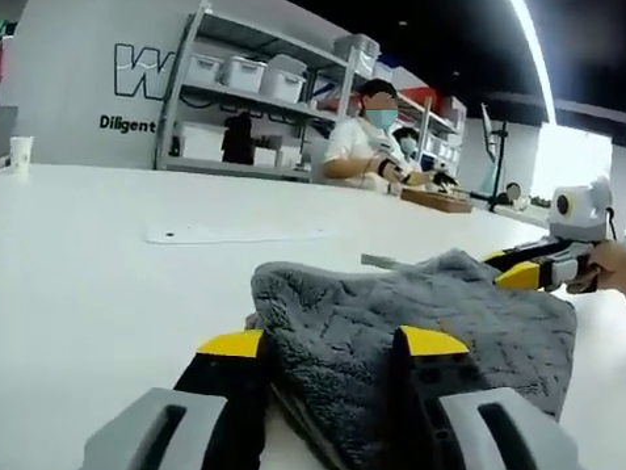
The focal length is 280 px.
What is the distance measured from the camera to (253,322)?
0.159m

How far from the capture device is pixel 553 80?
255.8 cm

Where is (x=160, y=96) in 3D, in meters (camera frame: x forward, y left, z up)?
(1.955, 1.362, 1.167)

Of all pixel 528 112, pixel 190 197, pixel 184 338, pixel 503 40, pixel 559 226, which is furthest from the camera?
pixel 528 112

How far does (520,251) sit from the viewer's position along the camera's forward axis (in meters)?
0.261

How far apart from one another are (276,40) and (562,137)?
5347 mm

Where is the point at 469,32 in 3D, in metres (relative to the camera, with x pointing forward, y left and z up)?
(2.253, -1.841, 2.368)

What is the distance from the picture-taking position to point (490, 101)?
412.2 cm

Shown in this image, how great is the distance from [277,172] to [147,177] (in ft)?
5.816

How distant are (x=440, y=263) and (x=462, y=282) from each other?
0.102 feet

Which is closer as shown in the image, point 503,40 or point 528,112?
point 503,40

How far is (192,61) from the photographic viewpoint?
1.633 meters

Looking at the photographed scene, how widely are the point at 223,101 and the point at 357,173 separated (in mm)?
1695

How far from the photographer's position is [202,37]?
187.6 centimetres

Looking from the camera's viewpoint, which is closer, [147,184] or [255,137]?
[147,184]

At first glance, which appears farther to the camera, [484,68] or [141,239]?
[484,68]

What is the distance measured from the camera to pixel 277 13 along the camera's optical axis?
223.5 cm

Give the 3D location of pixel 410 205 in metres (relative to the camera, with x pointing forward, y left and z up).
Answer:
(1.054, -0.385, 0.113)

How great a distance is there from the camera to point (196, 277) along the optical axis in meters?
0.219

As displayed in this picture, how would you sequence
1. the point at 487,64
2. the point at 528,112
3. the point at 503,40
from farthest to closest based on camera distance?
1. the point at 528,112
2. the point at 487,64
3. the point at 503,40

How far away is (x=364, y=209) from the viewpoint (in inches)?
28.64

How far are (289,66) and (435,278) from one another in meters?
2.292

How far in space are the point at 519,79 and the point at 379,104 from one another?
3.627m
